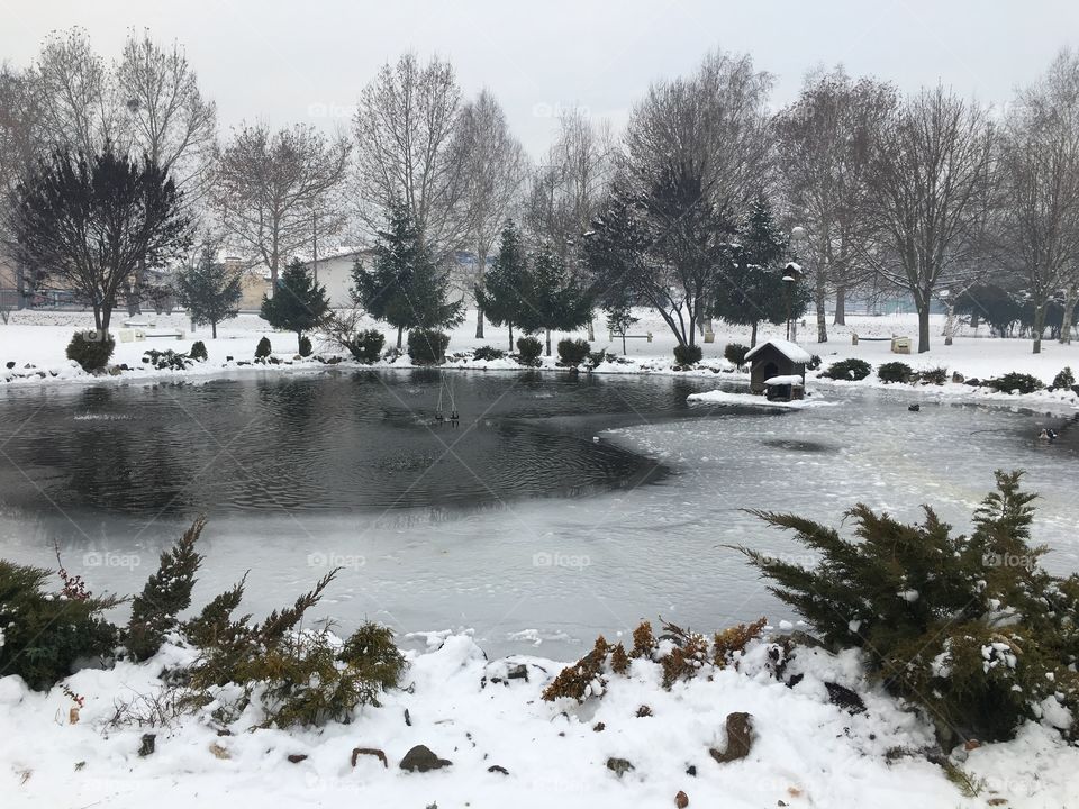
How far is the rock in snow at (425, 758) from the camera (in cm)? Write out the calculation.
Endpoints: (400, 761), (452, 763)
True size ≈ 28.0 cm
Size in pixels = √((452 - 400)² + (763 - 761)²) = 52 px
Focal length ≈ 740 px
Distance from the camera = focal length · true size / size in pixels = 740 · 28.0 / 52 = 398.5 cm
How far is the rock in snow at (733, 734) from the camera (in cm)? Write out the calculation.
Endpoints: (748, 712), (722, 762)
True size ≈ 31.2 cm
Size in pixels = √((748 - 722)² + (762 - 712)²) = 56 px
Distance from the camera = focal length · true size / size in pixels = 740 · 31.2 / 56 = 412.3 cm
